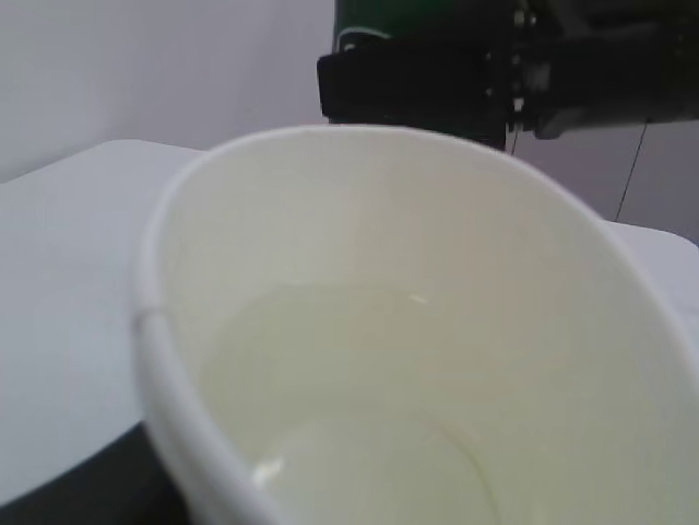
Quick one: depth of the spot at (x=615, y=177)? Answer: 1696mm
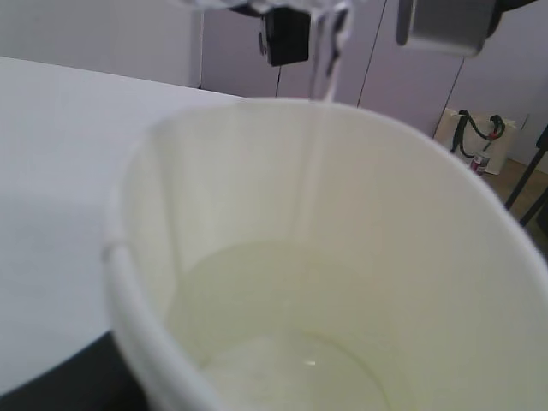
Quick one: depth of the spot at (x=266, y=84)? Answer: 1787mm
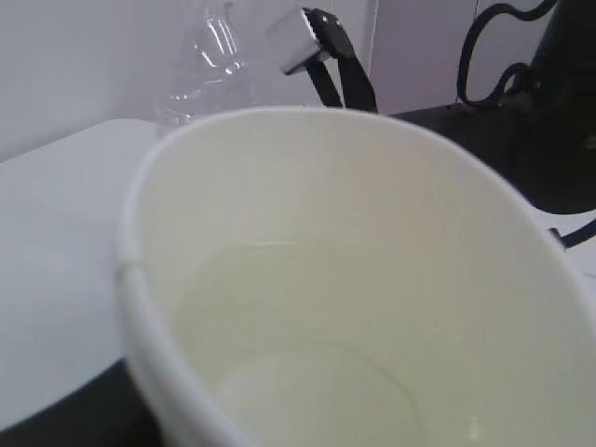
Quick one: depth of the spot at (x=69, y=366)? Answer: 241mm
